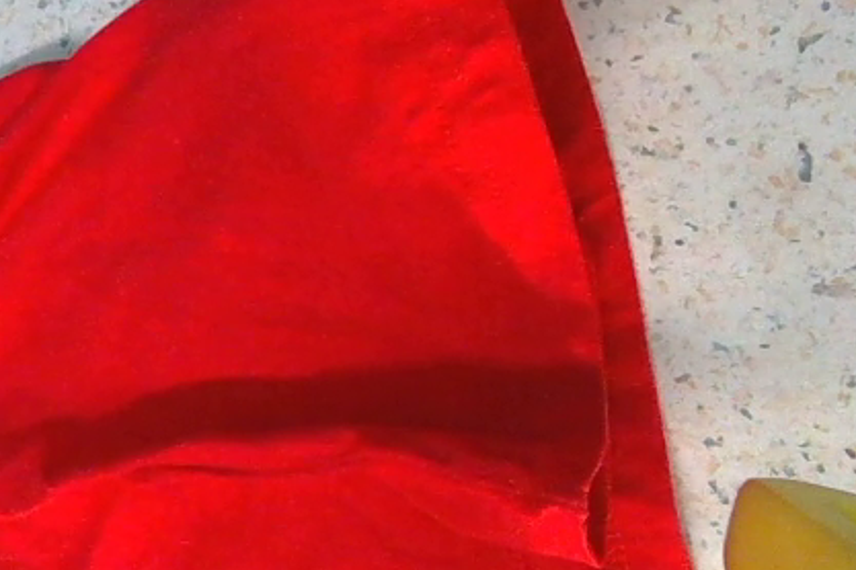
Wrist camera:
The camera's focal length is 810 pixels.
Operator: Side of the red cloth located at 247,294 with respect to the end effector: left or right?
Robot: Left
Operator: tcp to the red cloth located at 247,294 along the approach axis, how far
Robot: 0.116 m
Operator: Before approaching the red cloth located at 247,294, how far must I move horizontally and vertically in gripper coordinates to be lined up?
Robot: 0.027 m to the left, 0.039 m down
